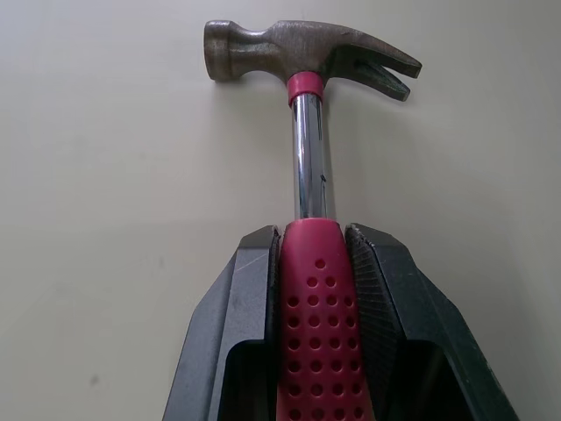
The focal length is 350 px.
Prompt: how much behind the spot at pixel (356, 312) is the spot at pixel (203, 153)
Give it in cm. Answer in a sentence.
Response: Along the optical axis, the spot at pixel (203, 153) lies beyond the spot at pixel (356, 312) by 3.5 centimetres.

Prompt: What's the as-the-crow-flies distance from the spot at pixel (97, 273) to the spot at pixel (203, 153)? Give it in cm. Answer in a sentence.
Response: The straight-line distance between the spot at pixel (97, 273) and the spot at pixel (203, 153) is 4.8 centimetres.

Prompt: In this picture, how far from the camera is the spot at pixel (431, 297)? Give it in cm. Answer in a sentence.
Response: Relative to the camera, the spot at pixel (431, 297) sits at a depth of 6.4 centimetres.

